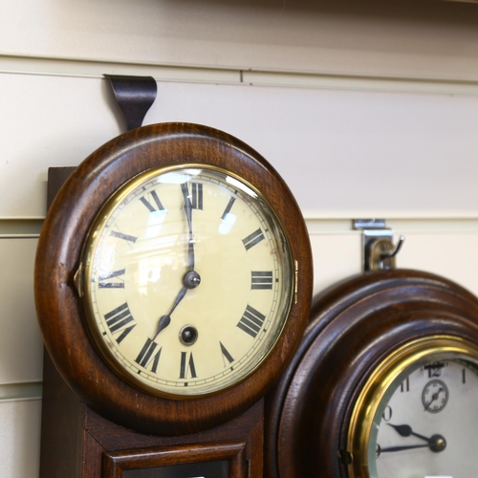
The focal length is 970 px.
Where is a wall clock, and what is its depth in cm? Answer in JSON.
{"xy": [173, 281], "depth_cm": 77.5}
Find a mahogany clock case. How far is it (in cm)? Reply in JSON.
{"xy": [67, 261], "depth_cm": 75.3}
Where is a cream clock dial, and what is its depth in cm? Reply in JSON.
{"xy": [185, 281], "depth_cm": 77.7}
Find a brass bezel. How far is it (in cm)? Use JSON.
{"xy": [91, 252], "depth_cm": 75.0}
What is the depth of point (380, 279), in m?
0.988
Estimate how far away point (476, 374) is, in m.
0.950
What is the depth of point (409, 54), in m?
1.037
